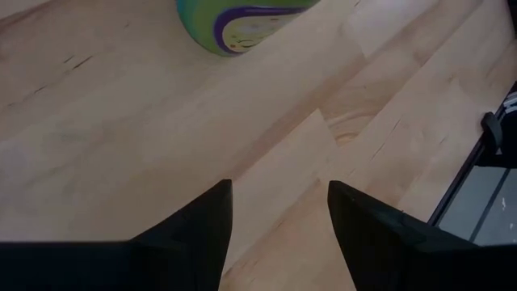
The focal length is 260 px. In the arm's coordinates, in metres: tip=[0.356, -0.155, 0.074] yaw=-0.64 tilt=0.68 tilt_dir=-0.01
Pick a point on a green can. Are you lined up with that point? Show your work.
Green can: at (229, 24)
Where the gripper would land if it went straight down: (213, 179)
Gap right in the picture ≈ -0.009 m (as if seen from straight overhead; perspective puts the point's pixel right of the landing spot)
Gap up in the picture ≈ 0.084 m
Picture right, in the arm's axes = (cos(yaw), sin(yaw)) = (cos(-0.64), sin(-0.64)) = (0.802, -0.597)
Picture up, in the arm's axes = (-sin(yaw), cos(yaw)) = (0.597, 0.802)
Move = gap right × picture right + gap up × picture up = -0.009 × (0.802, -0.597) + 0.084 × (0.597, 0.802) = (0.043, 0.073) m
New position = tip + move = (0.356, -0.155) + (0.043, 0.073) = (0.399, -0.082) m
Distance to move = √(0.043² + 0.073²) = 0.085 m
Lined up (within 0.02 m)? 0.085 ≥ 0.02, so no
